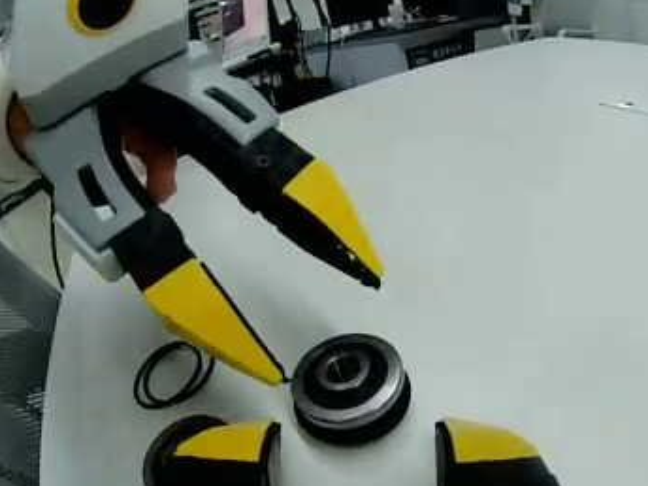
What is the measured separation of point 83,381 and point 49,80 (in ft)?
0.569

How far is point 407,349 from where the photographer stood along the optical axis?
16.2cm

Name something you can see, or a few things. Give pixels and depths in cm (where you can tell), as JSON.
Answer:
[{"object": "ring", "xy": [172, 372]}, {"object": "wheel", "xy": [351, 387], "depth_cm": 12.9}]

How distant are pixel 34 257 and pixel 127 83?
10.904 feet

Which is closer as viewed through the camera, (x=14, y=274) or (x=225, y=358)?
(x=225, y=358)

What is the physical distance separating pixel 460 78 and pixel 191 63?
1.780ft

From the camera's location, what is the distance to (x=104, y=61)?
118 mm

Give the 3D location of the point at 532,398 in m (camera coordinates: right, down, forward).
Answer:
(0.074, 0.056, 0.121)

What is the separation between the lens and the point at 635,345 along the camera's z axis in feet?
0.390

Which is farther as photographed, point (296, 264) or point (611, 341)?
point (296, 264)

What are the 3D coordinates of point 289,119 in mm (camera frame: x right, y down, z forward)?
(-56, -194, 605)

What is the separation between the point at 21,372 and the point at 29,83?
233mm

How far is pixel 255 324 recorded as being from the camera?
0.204 m

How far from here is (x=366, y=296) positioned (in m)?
0.199

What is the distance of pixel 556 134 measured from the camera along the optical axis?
30.5cm

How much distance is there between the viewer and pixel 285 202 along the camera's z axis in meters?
0.139

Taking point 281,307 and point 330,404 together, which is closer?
point 330,404

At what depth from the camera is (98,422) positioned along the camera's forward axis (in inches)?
6.57
